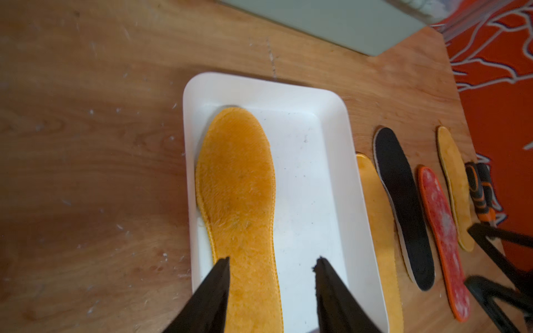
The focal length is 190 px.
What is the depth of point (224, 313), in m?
0.087
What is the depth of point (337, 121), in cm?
23.7
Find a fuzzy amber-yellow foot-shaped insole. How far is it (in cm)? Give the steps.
Location: (236, 181)
Edge pixels: (204, 222), (273, 219)
Size in the image = √((273 − 204)² + (222 − 219)²) = 69 px
Actual size ≈ 6.6 cm
Distance from the camera = focal length × actual size / size in the image = 190 × 6.6 / 69 = 18.2 cm
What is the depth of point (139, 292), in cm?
14.7
